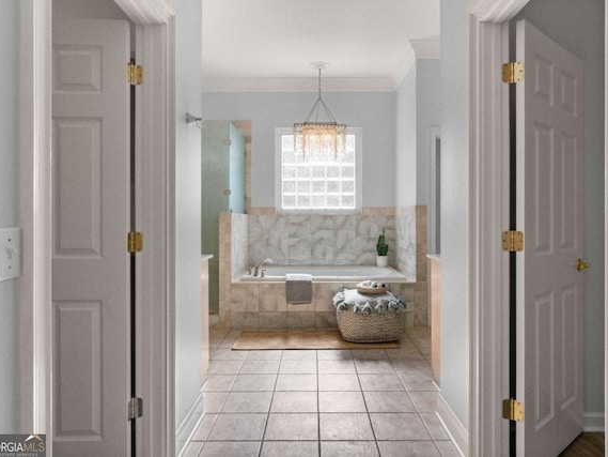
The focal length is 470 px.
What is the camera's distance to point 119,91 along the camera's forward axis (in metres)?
1.96

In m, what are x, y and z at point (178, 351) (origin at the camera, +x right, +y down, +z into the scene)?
(-0.57, 0.56, 2.14)

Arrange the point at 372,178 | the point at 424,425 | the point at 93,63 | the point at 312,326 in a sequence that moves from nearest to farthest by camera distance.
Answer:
the point at 93,63 < the point at 424,425 < the point at 312,326 < the point at 372,178

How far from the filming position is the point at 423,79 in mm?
4689

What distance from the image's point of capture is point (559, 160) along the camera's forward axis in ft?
6.82

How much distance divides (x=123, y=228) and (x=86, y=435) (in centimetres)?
89

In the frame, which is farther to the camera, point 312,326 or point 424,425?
point 312,326

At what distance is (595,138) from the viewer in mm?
2407

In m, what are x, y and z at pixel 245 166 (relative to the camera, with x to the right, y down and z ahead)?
(-0.73, -0.77, 5.85)

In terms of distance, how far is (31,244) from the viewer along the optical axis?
104 cm

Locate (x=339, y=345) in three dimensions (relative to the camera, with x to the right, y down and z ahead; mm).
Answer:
(314, 1034, 4128)

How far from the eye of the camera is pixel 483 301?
1.91 metres

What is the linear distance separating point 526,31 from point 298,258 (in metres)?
4.20

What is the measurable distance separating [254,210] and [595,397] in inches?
166

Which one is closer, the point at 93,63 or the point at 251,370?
the point at 93,63

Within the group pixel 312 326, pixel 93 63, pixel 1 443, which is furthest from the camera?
pixel 312 326

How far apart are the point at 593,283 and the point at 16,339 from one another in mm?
2532

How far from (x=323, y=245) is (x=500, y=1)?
422cm

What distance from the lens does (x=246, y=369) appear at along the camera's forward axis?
3.55 metres

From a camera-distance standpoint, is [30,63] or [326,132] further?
[326,132]

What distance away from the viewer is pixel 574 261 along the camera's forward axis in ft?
7.15

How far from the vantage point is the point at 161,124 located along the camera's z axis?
1.99 meters

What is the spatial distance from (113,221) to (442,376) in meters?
1.84
